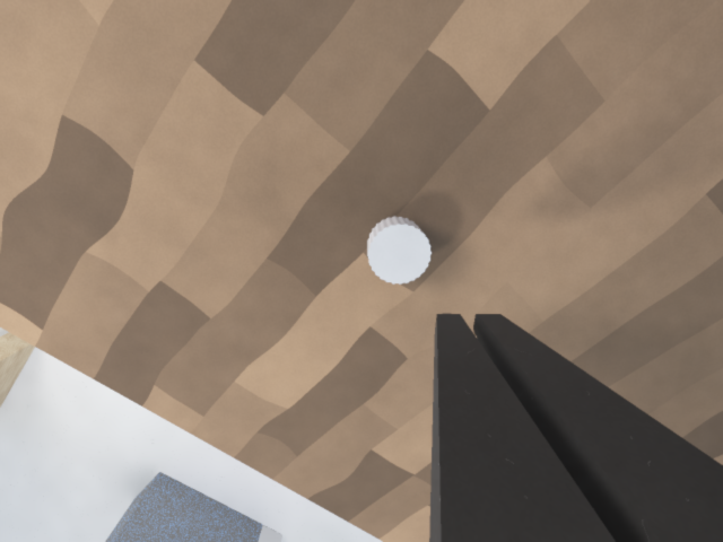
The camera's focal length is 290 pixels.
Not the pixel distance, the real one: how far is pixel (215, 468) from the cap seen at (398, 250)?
169.0 centimeters

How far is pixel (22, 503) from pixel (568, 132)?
255.5 centimeters

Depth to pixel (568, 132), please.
12.1 centimeters

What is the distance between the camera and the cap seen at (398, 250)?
12.2 centimeters

